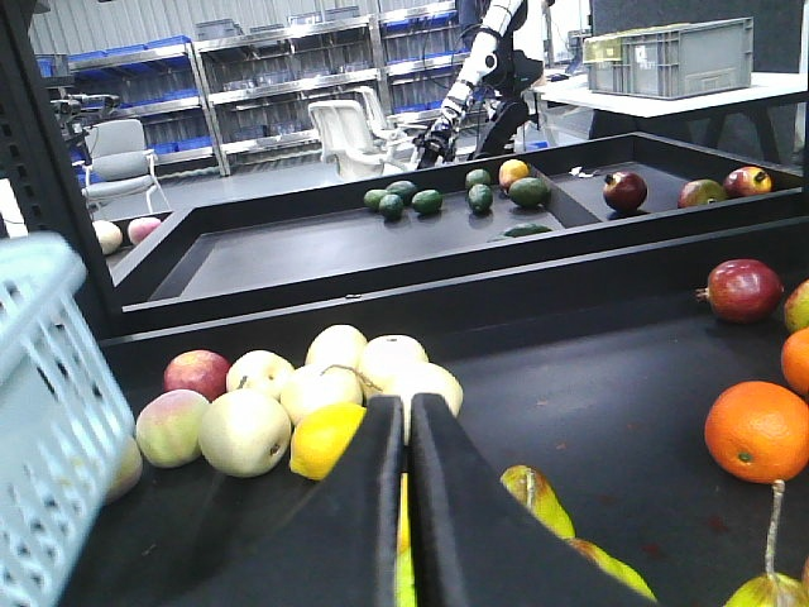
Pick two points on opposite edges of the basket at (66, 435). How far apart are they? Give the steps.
Real span ≈ 23.2 cm
Endpoints: (66, 245), (66, 579)
Span in pixels = 579 - 245 = 334 px
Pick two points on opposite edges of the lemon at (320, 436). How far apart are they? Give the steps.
Real span ≈ 7.5 cm
Endpoints: (300, 473), (341, 402)
Span in pixels = sqrt((341 - 300)^2 + (473 - 402)^2) = 82 px
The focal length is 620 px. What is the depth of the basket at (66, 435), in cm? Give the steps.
Distance = focal length * real span / span in pixels = 620 * 23.2 / 334 = 43.1 cm
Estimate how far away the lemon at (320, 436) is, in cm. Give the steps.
Distance = focal length * real span / span in pixels = 620 * 7.5 / 82 = 56.7 cm
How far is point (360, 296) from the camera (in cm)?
84.5
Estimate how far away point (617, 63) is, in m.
2.465
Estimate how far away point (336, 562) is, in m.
0.066
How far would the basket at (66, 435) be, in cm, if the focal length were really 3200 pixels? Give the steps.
Distance = focal length * real span / span in pixels = 3200 * 23.2 / 334 = 222.3 cm
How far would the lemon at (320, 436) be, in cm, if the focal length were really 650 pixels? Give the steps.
Distance = focal length * real span / span in pixels = 650 * 7.5 / 82 = 59.5 cm
